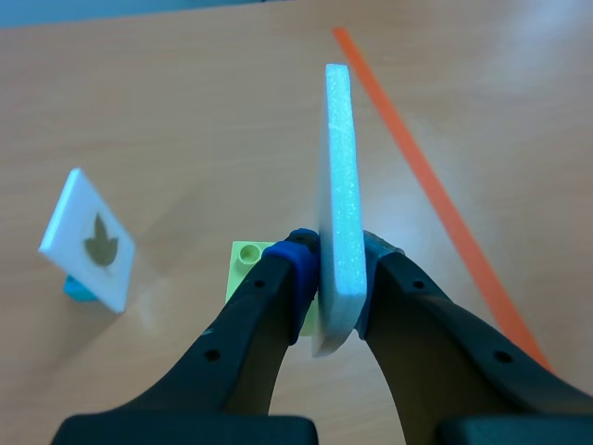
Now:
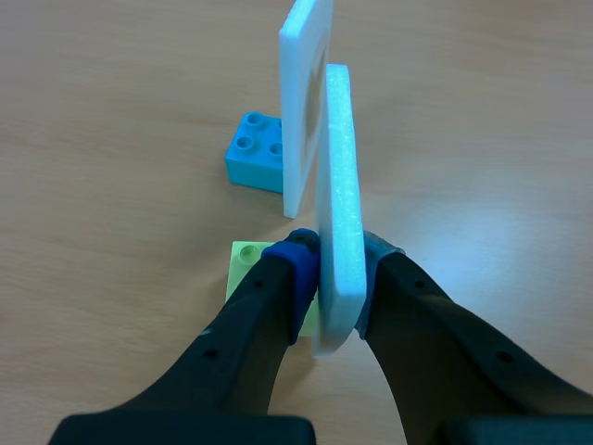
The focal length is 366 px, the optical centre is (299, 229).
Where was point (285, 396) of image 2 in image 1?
hidden
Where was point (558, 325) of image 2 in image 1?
hidden
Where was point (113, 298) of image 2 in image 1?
[19, 392]
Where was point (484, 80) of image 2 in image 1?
[247, 160]
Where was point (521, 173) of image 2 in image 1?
[272, 222]
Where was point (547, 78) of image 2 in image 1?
[290, 144]
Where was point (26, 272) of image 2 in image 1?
out of view
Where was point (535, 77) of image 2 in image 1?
[282, 146]
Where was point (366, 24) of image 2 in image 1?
[164, 141]
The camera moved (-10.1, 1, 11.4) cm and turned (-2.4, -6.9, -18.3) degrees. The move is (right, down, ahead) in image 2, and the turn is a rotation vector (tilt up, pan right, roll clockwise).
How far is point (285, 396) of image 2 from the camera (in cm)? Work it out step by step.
In image 1: hidden, so can't triangulate
Depth ≈ 13.5 cm
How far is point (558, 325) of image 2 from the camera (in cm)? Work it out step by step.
In image 1: hidden, so can't triangulate
Depth ≈ 15.5 cm
